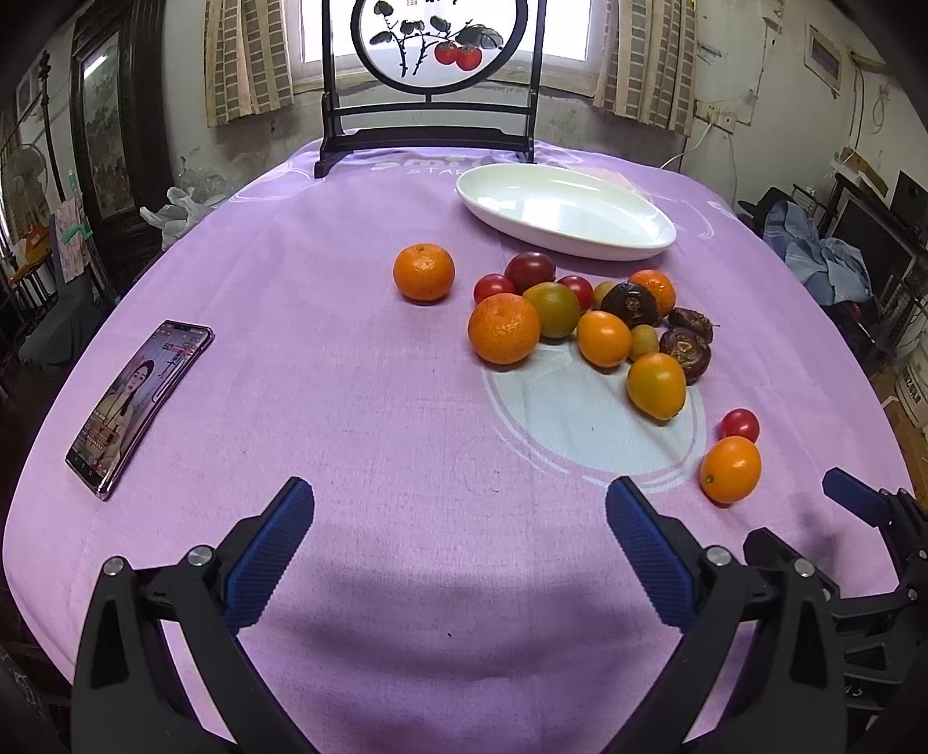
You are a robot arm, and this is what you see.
Input: After a horizontal mirror of the image, is the dark-framed round painted screen found to the right or left of the red cherry tomato @ (740, 425)?
Output: Right.
Input: Sliding the red cherry tomato @ (740, 425) straight sideways in the image until it meets the dark-framed round painted screen, which direction would it travel: right or left?
Output: Left.
Input: Moving the red cherry tomato @ (740, 425) and the dark-framed round painted screen only sideways so that one eclipses the other as seen from the camera, which gets eclipsed, the dark-framed round painted screen or the red cherry tomato @ (740, 425)?
Output: The dark-framed round painted screen.
